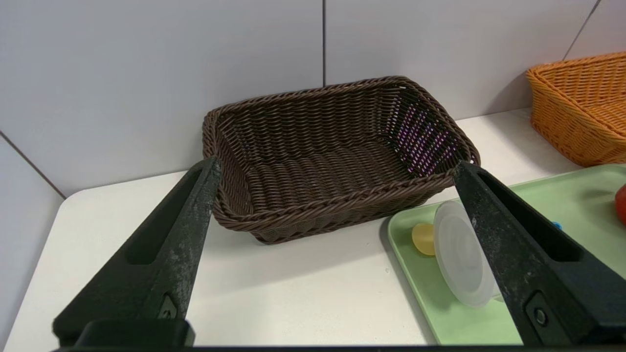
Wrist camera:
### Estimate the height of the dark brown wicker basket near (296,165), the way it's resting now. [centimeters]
Its top is 10.7 cm up.

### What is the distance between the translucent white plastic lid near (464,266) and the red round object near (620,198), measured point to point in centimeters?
Around 24.8 cm, point to point.

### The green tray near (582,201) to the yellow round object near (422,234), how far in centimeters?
It's about 23.8 cm.

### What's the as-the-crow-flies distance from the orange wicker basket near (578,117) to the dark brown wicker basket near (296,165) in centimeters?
About 39.0 cm apart.

